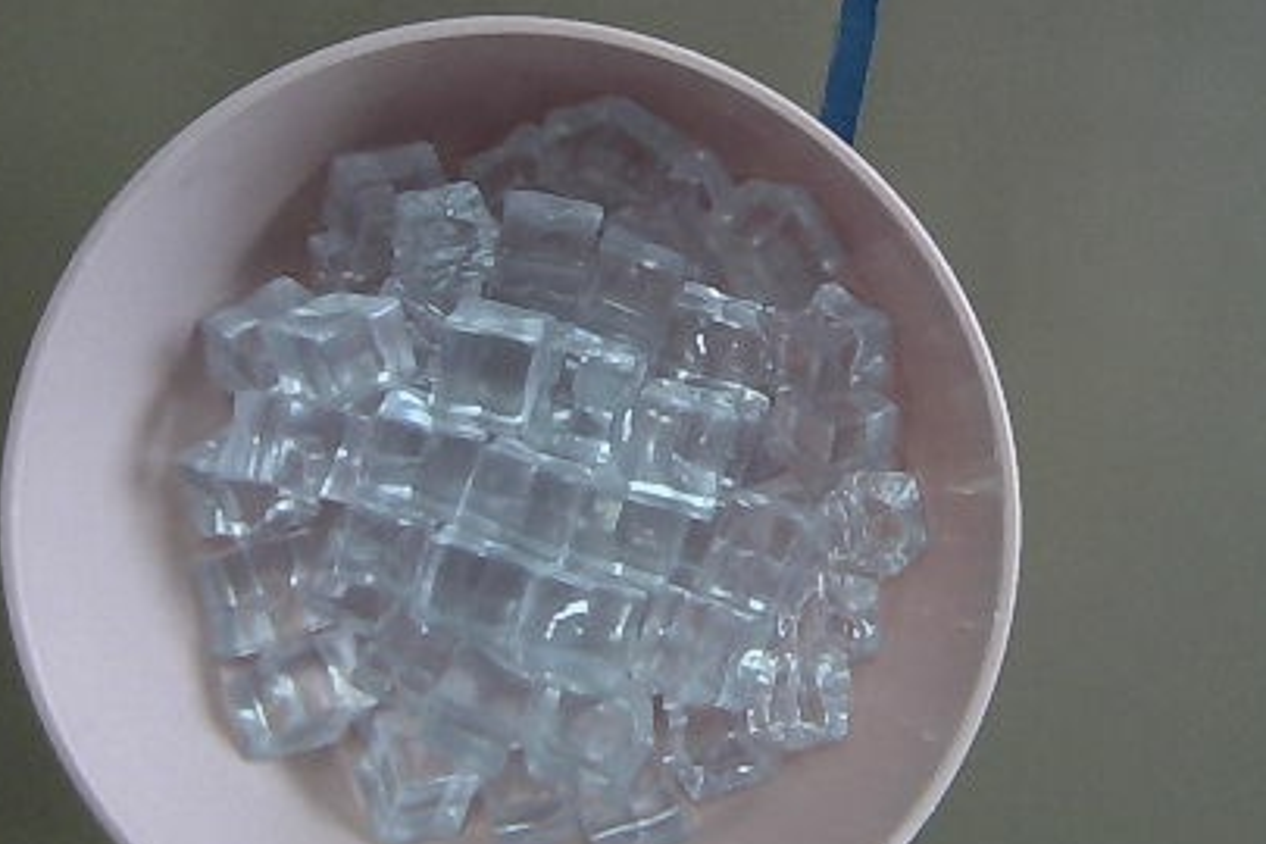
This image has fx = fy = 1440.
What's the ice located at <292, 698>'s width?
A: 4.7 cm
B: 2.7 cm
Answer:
B
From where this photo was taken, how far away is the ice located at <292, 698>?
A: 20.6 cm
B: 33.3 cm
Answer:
B
